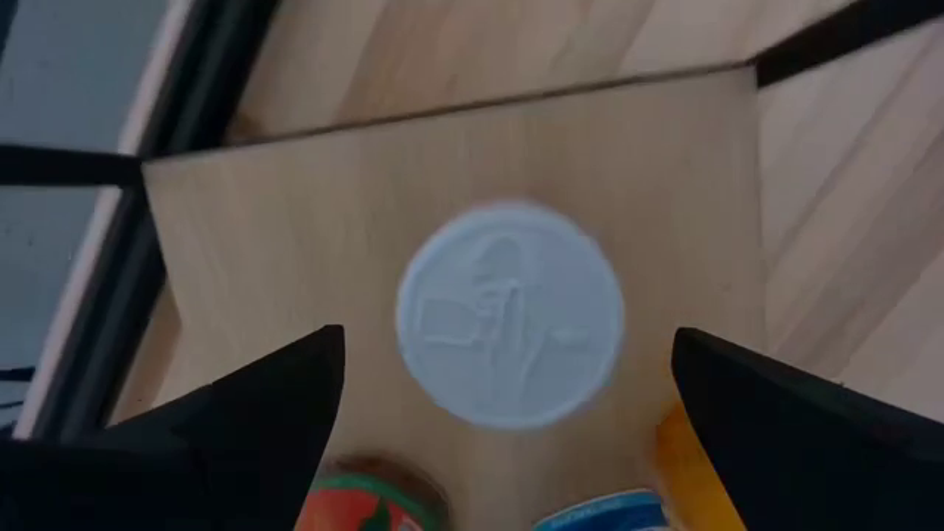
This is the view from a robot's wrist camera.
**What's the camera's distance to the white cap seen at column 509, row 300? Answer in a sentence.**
Looking through the camera, the white cap seen at column 509, row 300 is about 79 mm away.

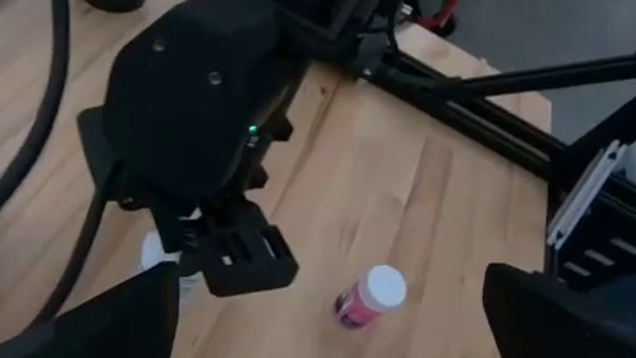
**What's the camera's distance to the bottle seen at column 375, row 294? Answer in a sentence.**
Looking through the camera, the bottle seen at column 375, row 294 is about 401 mm away.

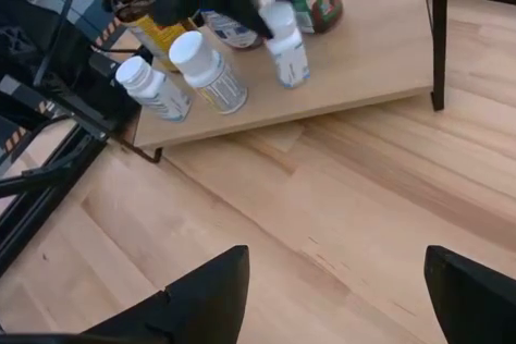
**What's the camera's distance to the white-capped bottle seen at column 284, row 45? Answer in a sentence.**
Looking through the camera, the white-capped bottle seen at column 284, row 45 is about 369 mm away.

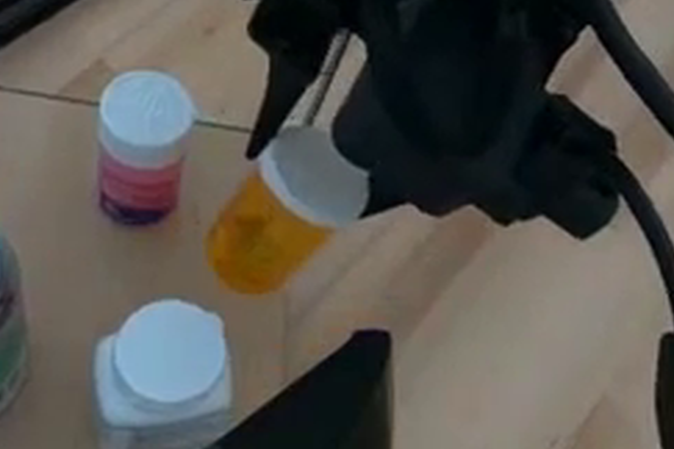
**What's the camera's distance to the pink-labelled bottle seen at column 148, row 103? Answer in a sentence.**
Looking through the camera, the pink-labelled bottle seen at column 148, row 103 is about 376 mm away.

